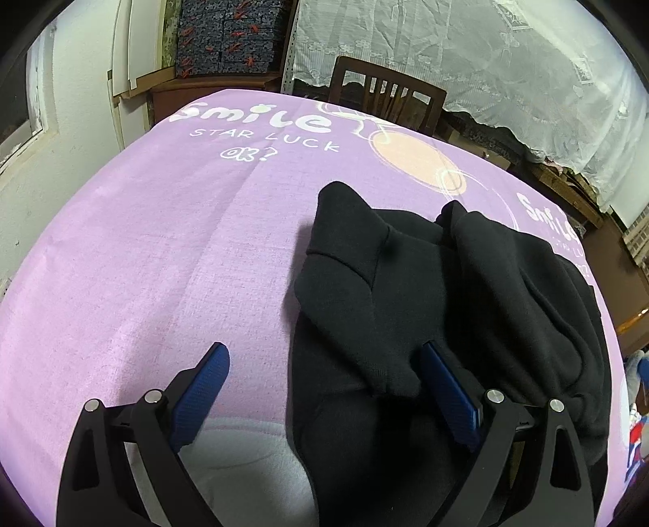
How far away does the point at (148,283) sit from the point where this was shot? Measure in mm.
122
What depth would a depth sensor at the camera report for the point at (190,253)? Measure in mm.
142
Give a pixel on the purple printed sheet, and its distance along the optical axis in mm.
(162,243), 141 millimeters
